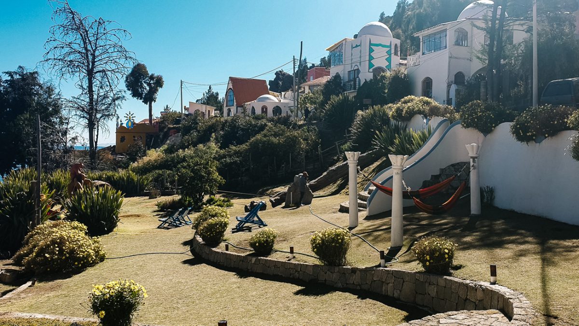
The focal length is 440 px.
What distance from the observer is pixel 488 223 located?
980 centimetres

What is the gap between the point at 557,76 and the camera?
794 inches

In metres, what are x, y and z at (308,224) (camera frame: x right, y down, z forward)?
(0.54, 1.74, 12.30)

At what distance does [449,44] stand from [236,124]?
2068 centimetres

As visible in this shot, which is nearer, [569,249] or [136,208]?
[569,249]

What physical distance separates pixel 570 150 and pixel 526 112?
5.74 feet

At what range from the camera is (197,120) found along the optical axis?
164ft

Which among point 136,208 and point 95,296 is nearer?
point 95,296

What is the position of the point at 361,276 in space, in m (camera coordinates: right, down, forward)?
(1.24, 1.96, 7.58)

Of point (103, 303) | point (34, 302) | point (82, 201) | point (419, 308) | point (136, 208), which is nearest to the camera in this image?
point (103, 303)

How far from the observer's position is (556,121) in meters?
9.70

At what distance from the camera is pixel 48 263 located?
10.1m

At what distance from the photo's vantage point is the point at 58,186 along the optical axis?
62.4 feet

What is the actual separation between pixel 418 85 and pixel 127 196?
21098 millimetres

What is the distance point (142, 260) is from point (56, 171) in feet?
54.9

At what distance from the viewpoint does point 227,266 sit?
9.92m

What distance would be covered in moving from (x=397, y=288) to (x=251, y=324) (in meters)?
2.41

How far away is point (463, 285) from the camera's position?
20.0ft

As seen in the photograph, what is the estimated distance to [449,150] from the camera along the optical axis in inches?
549

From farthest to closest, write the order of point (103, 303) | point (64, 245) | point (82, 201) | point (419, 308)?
point (82, 201) → point (64, 245) → point (419, 308) → point (103, 303)

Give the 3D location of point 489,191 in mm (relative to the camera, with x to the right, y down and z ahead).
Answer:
(5417, 760, 11852)

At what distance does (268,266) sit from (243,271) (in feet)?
2.41

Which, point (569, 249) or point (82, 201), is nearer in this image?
point (569, 249)
